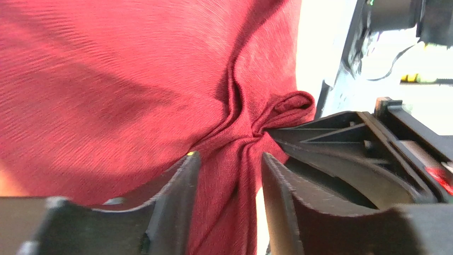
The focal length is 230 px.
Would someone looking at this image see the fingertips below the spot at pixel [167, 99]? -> Yes.
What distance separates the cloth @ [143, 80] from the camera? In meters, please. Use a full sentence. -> The scene depth at the cloth @ [143, 80] is 0.121 m.
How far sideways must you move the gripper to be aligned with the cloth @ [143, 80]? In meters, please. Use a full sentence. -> Relative to the jaws, the side-to-side position of the cloth @ [143, 80] is 0.045 m left.
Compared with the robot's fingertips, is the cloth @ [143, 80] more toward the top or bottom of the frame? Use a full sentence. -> The cloth @ [143, 80] is nearer the top of the frame than the robot's fingertips.
